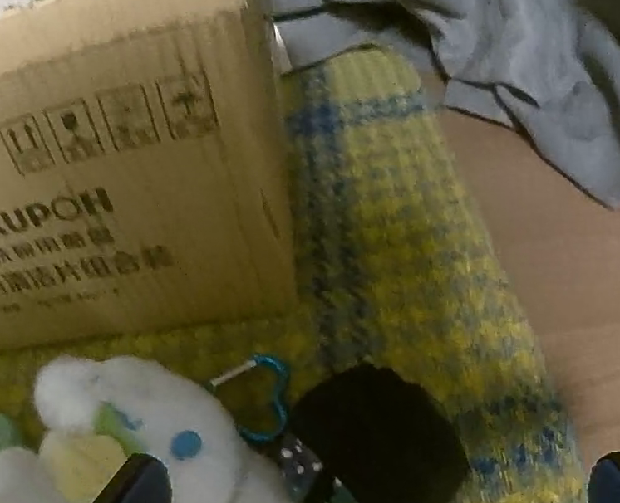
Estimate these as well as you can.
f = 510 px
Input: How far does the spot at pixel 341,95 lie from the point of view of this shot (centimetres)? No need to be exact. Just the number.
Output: 40
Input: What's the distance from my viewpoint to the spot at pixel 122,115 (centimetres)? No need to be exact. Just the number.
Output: 16
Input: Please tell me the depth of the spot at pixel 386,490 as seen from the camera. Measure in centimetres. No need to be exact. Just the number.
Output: 14
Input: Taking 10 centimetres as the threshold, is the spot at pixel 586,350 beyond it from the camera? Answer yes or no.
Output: Yes.
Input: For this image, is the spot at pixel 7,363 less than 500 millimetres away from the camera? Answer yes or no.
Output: Yes.
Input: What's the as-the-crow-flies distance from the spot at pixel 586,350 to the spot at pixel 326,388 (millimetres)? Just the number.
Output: 140
